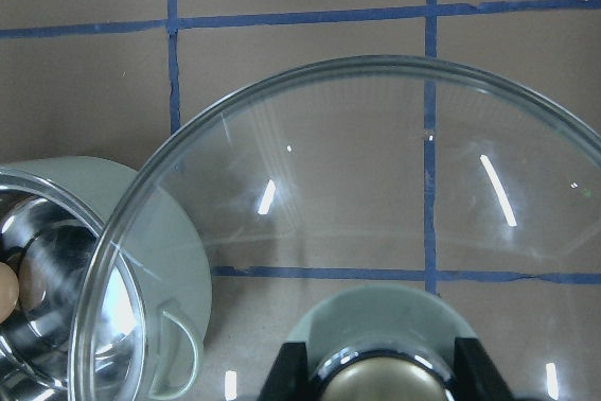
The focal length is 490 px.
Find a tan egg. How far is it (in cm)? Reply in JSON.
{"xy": [7, 278], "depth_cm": 45.0}
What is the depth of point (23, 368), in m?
0.459
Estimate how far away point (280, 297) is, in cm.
47.4
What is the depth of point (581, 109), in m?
0.421
